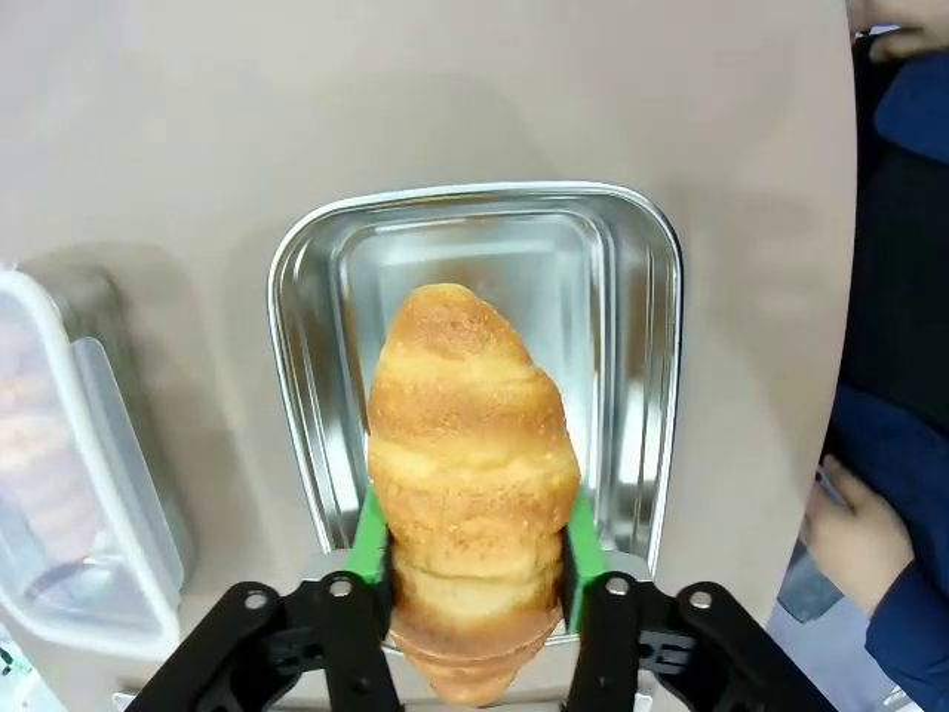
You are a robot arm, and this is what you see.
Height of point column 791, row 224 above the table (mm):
0
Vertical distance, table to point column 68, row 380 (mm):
62
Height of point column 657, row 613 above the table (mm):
137
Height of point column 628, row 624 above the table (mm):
144
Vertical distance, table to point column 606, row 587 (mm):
131
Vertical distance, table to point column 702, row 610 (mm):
141
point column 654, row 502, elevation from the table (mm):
49
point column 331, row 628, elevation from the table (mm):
142
